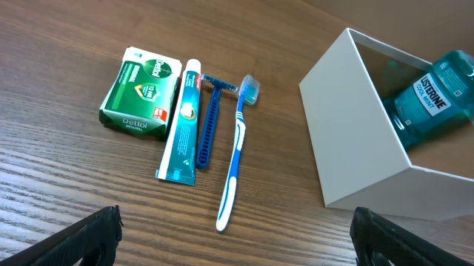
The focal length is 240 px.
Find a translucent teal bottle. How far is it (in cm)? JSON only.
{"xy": [432, 107], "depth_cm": 30.4}
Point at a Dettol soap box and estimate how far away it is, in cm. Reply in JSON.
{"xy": [135, 107], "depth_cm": 20.5}
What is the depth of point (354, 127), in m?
0.23
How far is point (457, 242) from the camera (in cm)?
31.0
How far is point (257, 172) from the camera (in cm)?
25.0
